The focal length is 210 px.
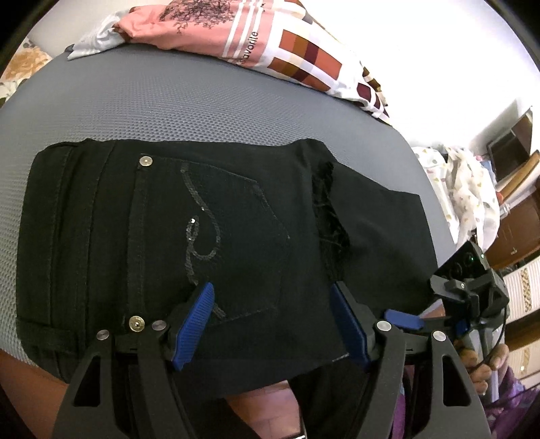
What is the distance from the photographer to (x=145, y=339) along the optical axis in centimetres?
6.0

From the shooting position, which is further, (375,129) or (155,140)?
(375,129)

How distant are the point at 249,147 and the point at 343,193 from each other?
0.124m

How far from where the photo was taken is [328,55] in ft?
1.104

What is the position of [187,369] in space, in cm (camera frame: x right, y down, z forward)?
(-5.2, 8.8, 10.0)

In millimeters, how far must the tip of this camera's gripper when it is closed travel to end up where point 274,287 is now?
30

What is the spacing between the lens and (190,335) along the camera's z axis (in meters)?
0.077

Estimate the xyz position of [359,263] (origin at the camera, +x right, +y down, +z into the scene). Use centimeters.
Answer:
(9.7, 3.8, 21.0)

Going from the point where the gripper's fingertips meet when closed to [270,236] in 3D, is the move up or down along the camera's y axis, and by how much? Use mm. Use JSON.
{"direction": "up", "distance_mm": 28}

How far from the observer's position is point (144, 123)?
0.184m

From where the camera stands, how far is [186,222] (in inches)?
5.43

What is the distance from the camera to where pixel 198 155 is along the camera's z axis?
167mm

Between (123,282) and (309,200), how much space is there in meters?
0.182

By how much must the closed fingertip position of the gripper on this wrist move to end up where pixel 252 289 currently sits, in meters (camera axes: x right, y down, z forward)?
(-0.013, 0.011, 0.018)

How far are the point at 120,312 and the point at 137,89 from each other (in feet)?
0.946

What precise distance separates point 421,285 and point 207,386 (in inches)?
11.40

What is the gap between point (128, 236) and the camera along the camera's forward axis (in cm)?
11.1

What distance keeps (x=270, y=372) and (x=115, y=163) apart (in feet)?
0.627

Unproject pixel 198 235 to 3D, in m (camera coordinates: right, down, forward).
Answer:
(-0.051, 0.005, 0.140)

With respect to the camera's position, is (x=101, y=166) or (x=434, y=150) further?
(x=434, y=150)

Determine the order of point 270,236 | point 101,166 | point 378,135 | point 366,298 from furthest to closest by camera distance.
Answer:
1. point 378,135
2. point 366,298
3. point 270,236
4. point 101,166

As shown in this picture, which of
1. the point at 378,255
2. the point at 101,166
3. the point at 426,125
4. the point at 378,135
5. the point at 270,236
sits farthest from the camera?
the point at 426,125

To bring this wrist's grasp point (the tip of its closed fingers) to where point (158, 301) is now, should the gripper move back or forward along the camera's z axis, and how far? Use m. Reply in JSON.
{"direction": "back", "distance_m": 0.021}

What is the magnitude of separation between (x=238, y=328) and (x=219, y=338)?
0.016 meters

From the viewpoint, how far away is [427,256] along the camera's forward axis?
0.271 m

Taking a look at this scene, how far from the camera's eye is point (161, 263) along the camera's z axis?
119 millimetres

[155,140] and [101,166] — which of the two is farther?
[155,140]
